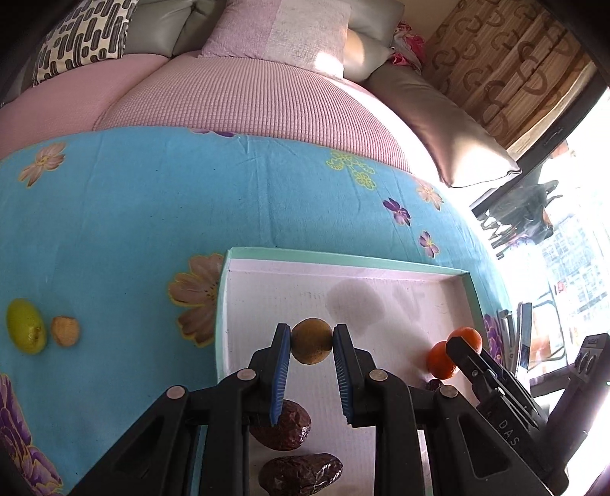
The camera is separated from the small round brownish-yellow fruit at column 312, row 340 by 11.4 centimeters.
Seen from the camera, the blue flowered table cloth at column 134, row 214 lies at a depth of 15.5 centimeters.
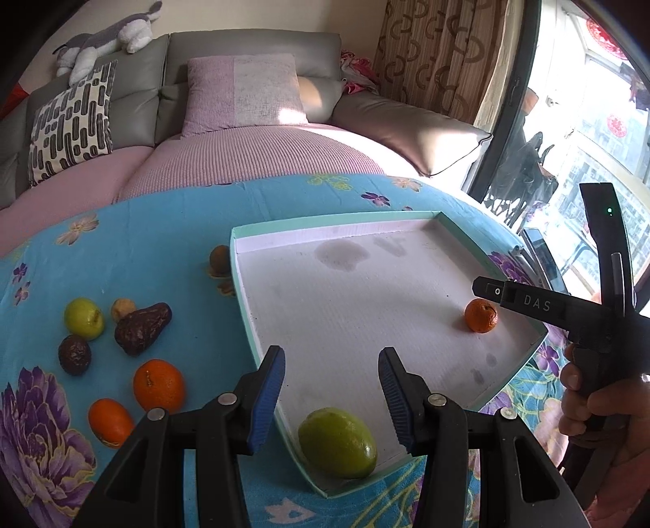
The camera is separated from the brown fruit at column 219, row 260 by 21.8 centimeters.
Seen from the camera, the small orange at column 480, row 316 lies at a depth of 20.6 centimeters.
